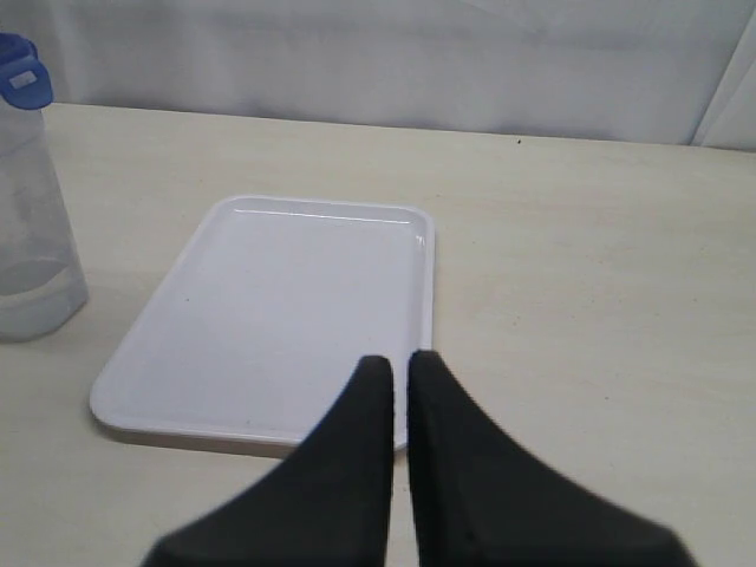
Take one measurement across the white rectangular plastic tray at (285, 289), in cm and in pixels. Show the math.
Physical span: about 19.8 cm
Edge pixels: (143, 310), (430, 332)
Span in the image = sqrt((430 - 143)^2 + (332 - 310)^2) = 288 px
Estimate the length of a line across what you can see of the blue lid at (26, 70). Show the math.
Physical span: about 4.0 cm
Edge pixels: (26, 39), (26, 109)
Span in the image = 109 - 39 = 70 px
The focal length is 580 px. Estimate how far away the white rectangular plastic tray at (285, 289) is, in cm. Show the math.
Distance = focal length * physical span / span in the image = 580 * 19.8 / 288 = 39.9 cm
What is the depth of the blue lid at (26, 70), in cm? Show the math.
Distance = focal length * physical span / span in the image = 580 * 4.0 / 70 = 33.1 cm
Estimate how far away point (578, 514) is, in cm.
6.0
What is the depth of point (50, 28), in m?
0.686
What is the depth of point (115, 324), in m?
0.406
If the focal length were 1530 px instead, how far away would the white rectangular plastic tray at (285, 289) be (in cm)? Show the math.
Distance = focal length * physical span / span in the image = 1530 * 19.8 / 288 = 105.2 cm
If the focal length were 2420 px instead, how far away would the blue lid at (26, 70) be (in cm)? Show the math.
Distance = focal length * physical span / span in the image = 2420 * 4.0 / 70 = 138.3 cm
